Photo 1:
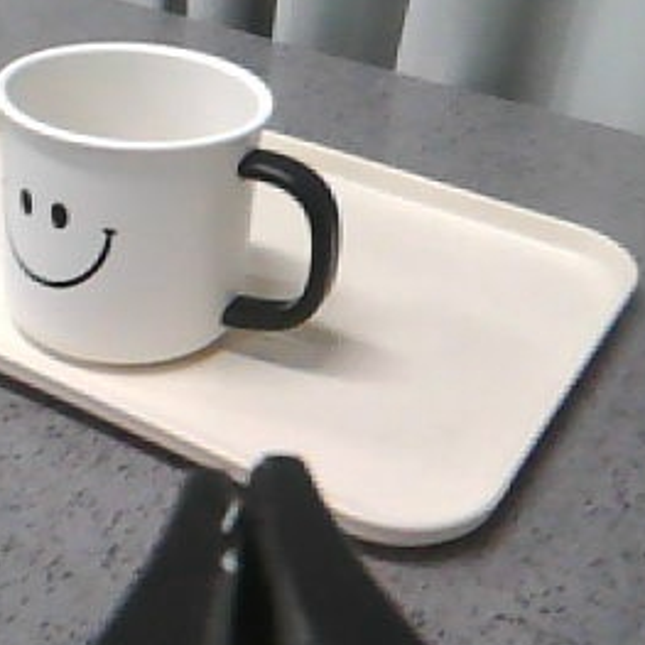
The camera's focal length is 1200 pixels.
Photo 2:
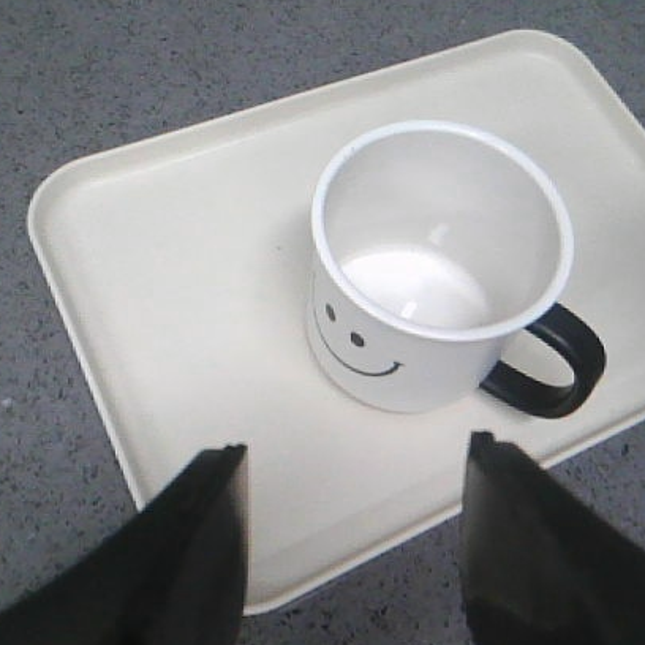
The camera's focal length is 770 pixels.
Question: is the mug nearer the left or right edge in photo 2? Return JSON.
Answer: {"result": "right"}

